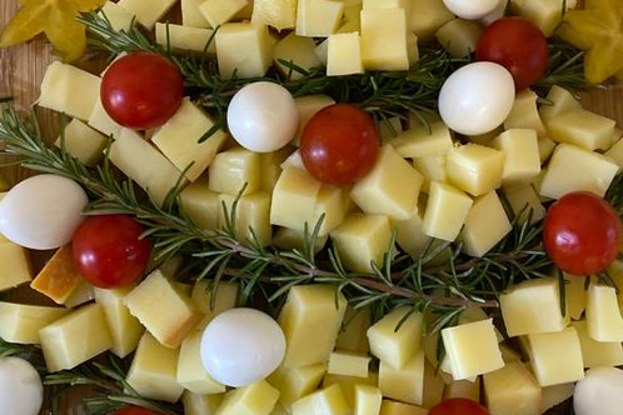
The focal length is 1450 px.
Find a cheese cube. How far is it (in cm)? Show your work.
Location: (576, 171)
Opposite edges: (541, 179), (617, 168)
Span in pixels = √((617 − 541)² + (179 − 168)²) = 77 px
Actual span ≈ 2.6 cm
Distance = focal length × actual span / span in pixels = 1450 × 2.6 / 77 = 49.0 cm
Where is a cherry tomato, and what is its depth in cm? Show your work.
Location: (582, 233)
Opposite edges: (576, 190), (589, 274)
Span in pixels = √((589 − 576)² + (274 − 190)²) = 85 px
Actual span ≈ 2.7 cm
Distance = focal length × actual span / span in pixels = 1450 × 2.7 / 85 = 46.1 cm
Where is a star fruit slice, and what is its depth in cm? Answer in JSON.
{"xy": [618, 35], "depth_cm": 50.4}
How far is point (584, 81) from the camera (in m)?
0.51
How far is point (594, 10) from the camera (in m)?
0.51
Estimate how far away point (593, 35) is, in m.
0.50
